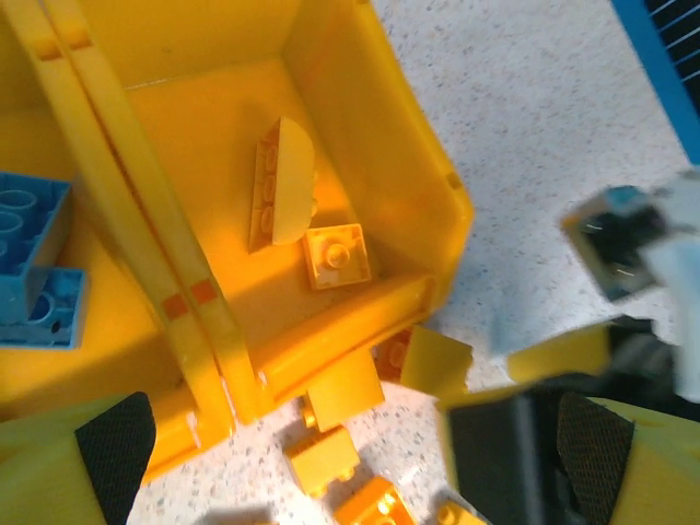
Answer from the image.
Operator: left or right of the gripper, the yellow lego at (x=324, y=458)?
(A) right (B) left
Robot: (B) left
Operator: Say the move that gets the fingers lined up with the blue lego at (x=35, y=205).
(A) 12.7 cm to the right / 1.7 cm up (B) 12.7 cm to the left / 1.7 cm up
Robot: (B) 12.7 cm to the left / 1.7 cm up
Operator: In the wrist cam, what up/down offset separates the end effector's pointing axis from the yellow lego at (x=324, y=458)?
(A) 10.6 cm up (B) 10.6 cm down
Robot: (B) 10.6 cm down
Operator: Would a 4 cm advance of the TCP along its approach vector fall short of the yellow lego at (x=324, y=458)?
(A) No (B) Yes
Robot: (B) Yes
